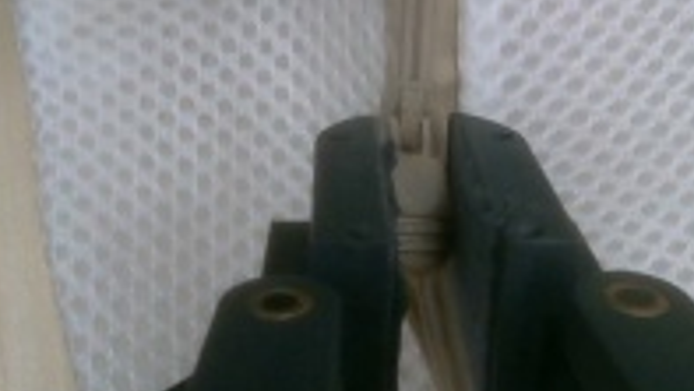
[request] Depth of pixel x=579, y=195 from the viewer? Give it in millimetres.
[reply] ~126 millimetres
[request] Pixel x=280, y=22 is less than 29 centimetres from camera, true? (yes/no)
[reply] Yes
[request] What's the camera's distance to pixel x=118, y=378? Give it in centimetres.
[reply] ~13.0 centimetres
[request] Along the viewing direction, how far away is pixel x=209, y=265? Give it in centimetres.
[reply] ~13.3 centimetres
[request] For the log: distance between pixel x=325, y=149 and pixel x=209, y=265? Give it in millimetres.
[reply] ~51 millimetres
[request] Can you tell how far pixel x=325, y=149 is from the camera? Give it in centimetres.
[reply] ~9.0 centimetres
